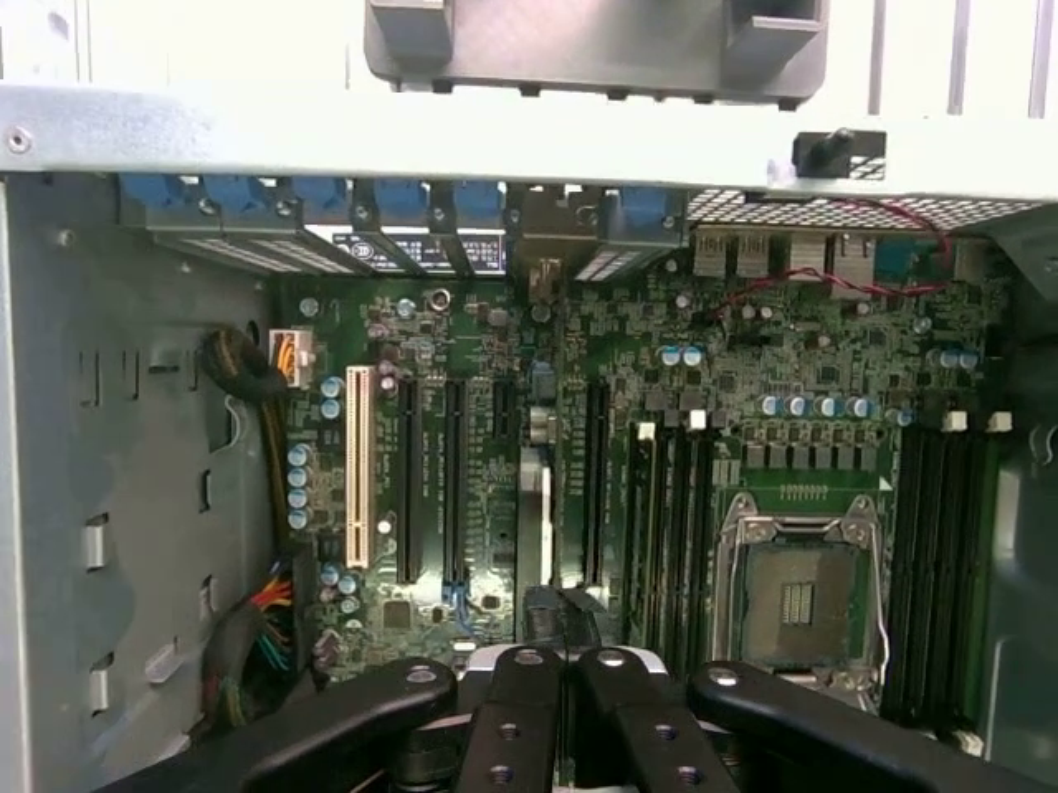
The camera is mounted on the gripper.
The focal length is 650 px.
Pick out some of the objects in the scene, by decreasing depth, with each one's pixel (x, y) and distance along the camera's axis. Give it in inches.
1. green computer motherboard: [786, 476]; 11.5 in
2. gray plastic part: [703, 50]; 11.5 in
3. gray plastic part: [1019, 676]; 11.2 in
4. gray plastic part: [1029, 238]; 8.8 in
5. black cable bundle: [228, 702]; 8.8 in
6. black cable bundle: [228, 357]; 8.6 in

